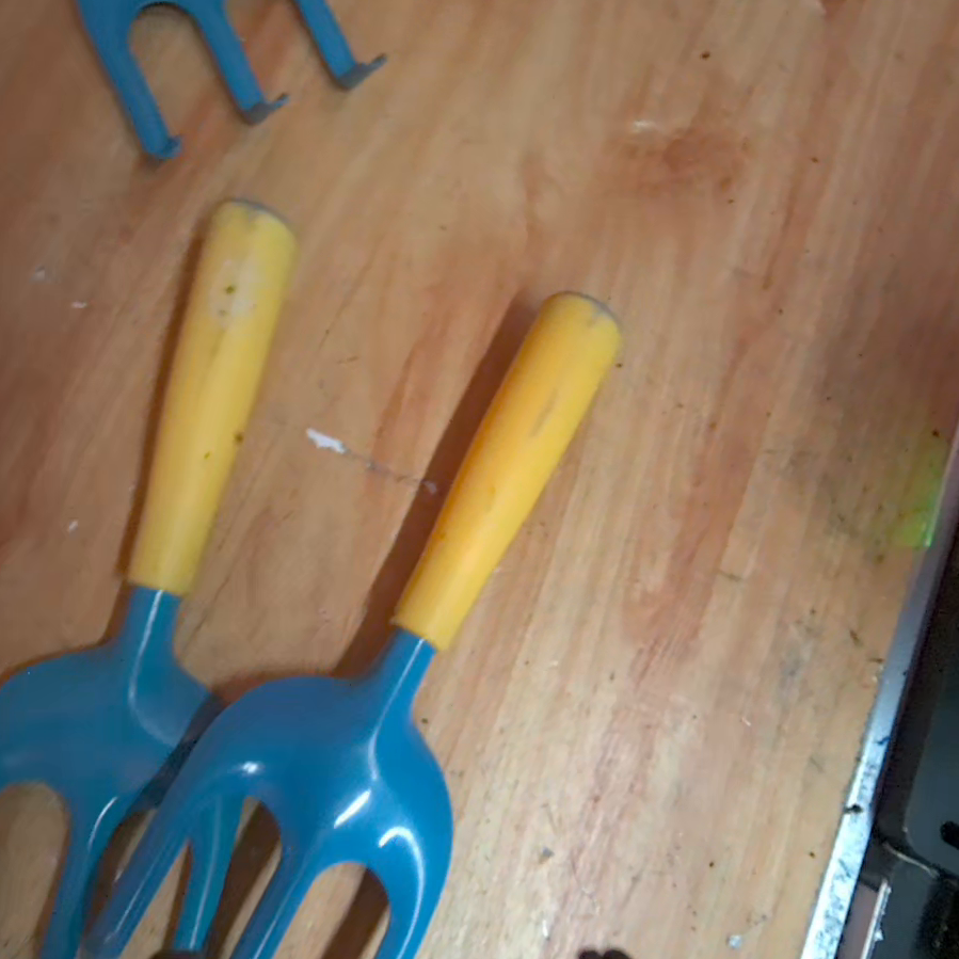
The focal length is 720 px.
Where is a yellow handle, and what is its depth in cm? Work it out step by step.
Position in the image: (542, 400)
Opposite edges: (414, 632), (596, 300)
Size in the image = sqrt((596 - 414)^2 + (632 - 300)^2) = 379 px
Actual size ≈ 9.9 cm
Depth = focal length * actual size / size in the image = 720 * 9.9 / 379 = 18.8 cm
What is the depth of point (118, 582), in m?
0.20
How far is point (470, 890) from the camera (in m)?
0.20
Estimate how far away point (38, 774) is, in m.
0.18
